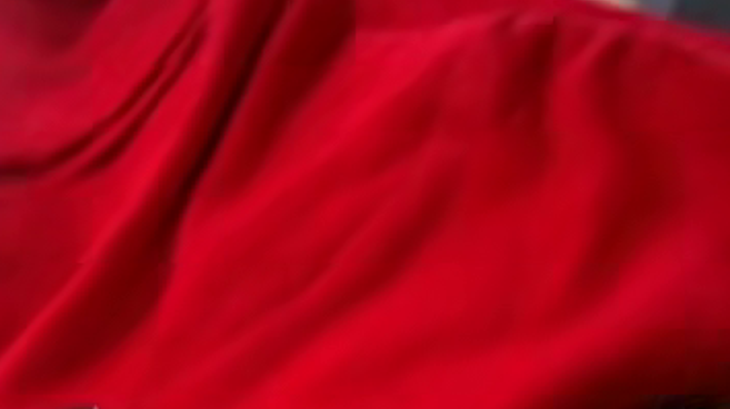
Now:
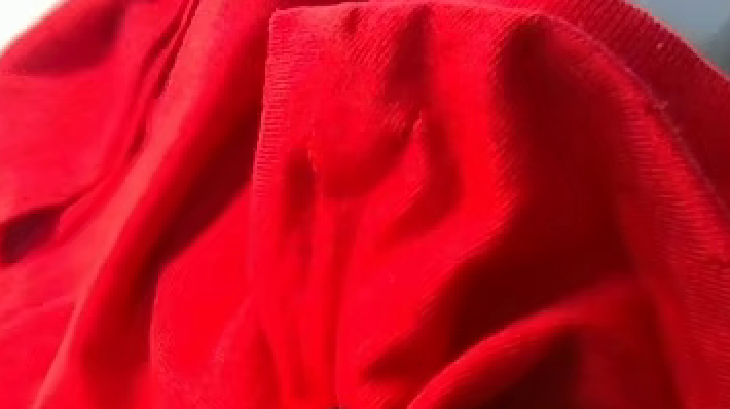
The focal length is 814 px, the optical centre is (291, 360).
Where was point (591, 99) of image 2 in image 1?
moved
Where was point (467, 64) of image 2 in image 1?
moved
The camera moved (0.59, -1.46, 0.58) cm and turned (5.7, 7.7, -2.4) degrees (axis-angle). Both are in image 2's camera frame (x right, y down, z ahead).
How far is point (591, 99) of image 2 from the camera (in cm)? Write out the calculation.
Same point in image 1: it moved, so can't triangulate
Depth ~ 7.9 cm
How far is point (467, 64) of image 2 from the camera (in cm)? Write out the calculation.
Same point in image 1: it moved, so can't triangulate
Depth ~ 8.0 cm
